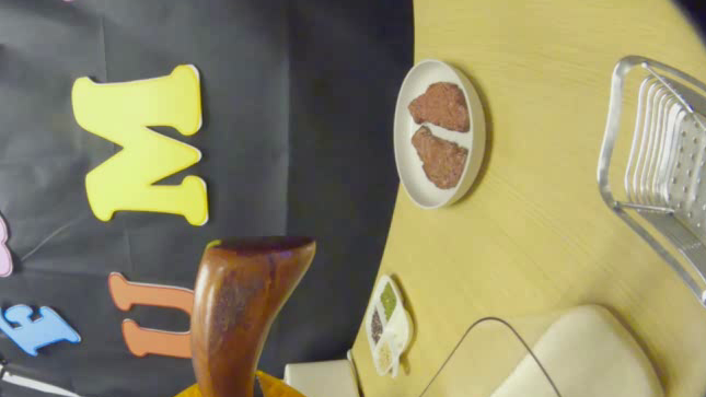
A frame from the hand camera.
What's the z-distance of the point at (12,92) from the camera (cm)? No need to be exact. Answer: I'd say 46 centimeters.
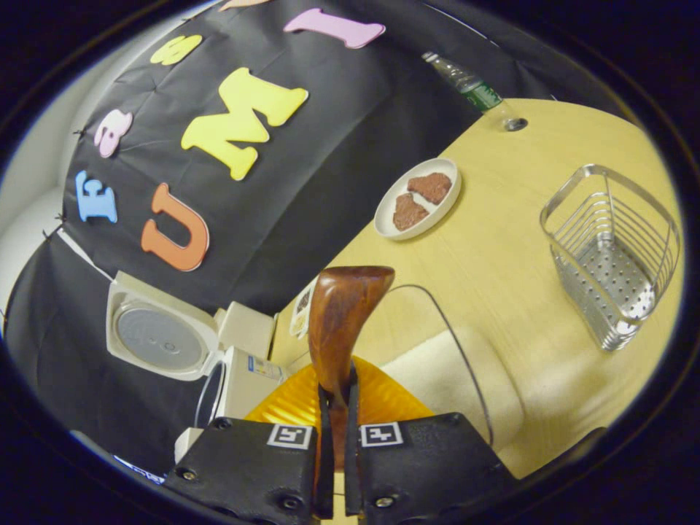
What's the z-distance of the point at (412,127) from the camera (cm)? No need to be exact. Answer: I'd say 50 centimeters.
